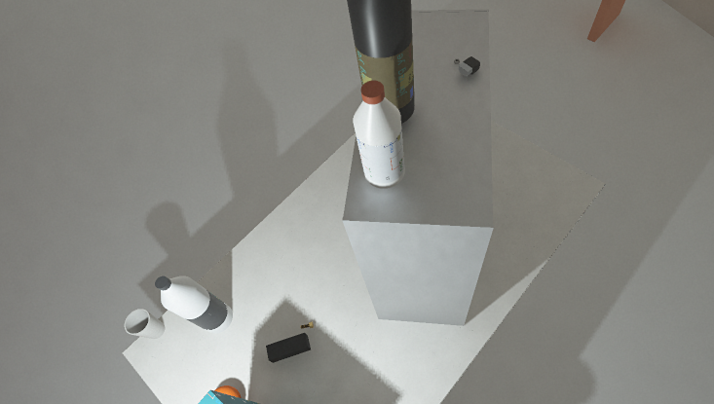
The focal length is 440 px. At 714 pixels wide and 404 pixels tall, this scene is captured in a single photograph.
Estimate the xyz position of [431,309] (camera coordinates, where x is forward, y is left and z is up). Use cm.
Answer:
(107.0, -18.3, -26.4)

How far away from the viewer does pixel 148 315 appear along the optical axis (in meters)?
1.21

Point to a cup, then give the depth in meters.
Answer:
(140,321), 1.260 meters

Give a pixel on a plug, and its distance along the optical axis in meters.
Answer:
(469, 66), 0.800 meters

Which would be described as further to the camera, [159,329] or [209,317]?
[159,329]

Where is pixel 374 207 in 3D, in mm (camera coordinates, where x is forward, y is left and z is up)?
(702, -29, -9)

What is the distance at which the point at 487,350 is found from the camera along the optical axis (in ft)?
5.89

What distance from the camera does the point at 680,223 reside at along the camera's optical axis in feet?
6.38

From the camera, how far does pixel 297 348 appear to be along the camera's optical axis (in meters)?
1.17

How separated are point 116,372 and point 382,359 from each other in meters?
1.43

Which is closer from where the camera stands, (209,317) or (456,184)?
(456,184)

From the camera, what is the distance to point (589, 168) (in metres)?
2.15

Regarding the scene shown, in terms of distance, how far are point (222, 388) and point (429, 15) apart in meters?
1.01

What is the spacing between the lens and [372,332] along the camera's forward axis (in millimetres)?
1200

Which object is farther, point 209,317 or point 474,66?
point 209,317

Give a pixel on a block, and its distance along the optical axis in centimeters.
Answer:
(287, 348), 117.5 centimeters

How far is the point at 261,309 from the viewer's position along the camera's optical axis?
127.9 cm

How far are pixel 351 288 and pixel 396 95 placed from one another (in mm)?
703

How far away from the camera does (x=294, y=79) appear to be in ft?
8.95

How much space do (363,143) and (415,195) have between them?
0.442 feet
